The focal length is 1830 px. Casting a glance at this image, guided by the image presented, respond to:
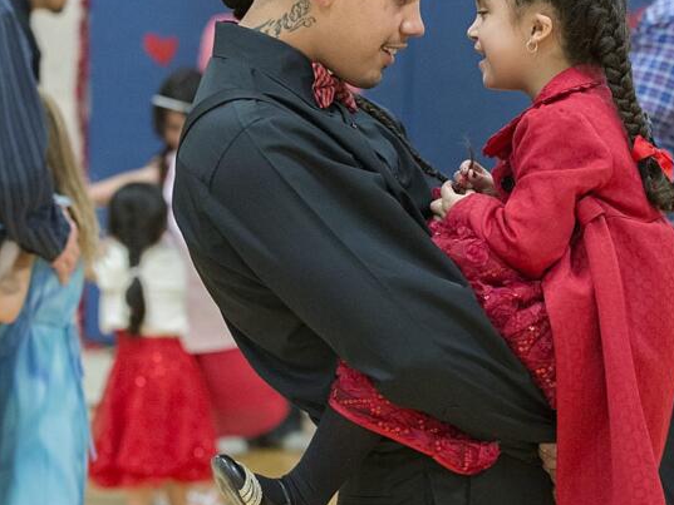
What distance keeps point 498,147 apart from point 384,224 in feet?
1.12

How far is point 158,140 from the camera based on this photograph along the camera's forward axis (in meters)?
9.05

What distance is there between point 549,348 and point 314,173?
0.34m

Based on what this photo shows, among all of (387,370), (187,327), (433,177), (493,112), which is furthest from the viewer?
(493,112)

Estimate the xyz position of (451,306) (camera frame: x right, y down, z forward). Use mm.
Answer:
(128, 60, 2046)

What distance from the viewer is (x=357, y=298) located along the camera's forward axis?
203 cm

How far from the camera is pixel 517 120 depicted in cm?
234

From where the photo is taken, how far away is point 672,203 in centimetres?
230

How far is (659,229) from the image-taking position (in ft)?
7.39

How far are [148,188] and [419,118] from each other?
8.64ft

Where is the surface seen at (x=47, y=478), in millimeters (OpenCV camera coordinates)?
(-574, 448, 3664)

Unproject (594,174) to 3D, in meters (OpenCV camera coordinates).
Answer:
(0.31, -0.09, 2.19)

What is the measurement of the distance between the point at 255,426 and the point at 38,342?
3.01 meters

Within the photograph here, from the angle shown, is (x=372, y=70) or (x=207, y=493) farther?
(x=207, y=493)

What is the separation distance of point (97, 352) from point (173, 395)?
3136 millimetres

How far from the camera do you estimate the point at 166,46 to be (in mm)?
8870

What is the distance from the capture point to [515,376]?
2.09 m

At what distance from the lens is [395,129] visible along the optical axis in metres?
2.40

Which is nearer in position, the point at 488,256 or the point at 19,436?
the point at 488,256

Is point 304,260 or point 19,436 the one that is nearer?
point 304,260

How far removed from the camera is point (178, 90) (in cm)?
632

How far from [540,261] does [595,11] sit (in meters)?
0.38

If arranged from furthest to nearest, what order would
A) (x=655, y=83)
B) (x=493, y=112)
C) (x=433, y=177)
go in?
(x=493, y=112) → (x=655, y=83) → (x=433, y=177)
